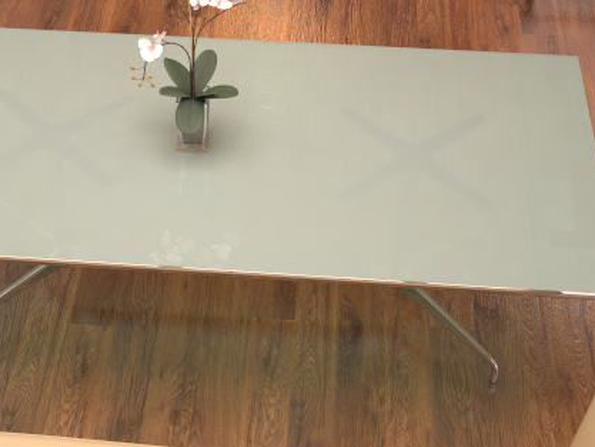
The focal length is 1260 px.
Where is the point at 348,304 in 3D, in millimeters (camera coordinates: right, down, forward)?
(143, 231, 3584)

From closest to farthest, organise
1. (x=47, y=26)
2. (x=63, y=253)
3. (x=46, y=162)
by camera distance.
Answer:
(x=63, y=253), (x=46, y=162), (x=47, y=26)

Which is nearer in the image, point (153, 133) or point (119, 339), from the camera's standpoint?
point (153, 133)

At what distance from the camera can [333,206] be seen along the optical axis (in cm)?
304

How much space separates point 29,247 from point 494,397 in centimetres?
129

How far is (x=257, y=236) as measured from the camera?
2.95 meters

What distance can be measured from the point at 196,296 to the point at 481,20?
5.75 ft

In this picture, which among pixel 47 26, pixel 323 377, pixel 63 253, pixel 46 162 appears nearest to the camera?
pixel 63 253

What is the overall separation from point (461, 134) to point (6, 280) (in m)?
1.36

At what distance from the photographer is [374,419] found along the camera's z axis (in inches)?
129

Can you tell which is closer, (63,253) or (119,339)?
(63,253)

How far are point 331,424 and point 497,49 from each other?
1.84m

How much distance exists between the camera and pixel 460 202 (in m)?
3.07

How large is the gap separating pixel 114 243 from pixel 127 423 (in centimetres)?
57

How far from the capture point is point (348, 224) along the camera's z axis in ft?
9.83

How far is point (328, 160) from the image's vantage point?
317cm

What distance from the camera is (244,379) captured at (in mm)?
3360

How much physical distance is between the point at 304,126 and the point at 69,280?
0.86m

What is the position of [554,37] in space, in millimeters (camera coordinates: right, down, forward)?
(919, -665, 4633)

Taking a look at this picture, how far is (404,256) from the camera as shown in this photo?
2.92m

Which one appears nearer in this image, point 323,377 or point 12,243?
point 12,243

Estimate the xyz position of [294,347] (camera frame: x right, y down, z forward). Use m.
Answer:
(-0.01, 0.34, 3.45)

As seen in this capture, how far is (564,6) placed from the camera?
15.7 feet
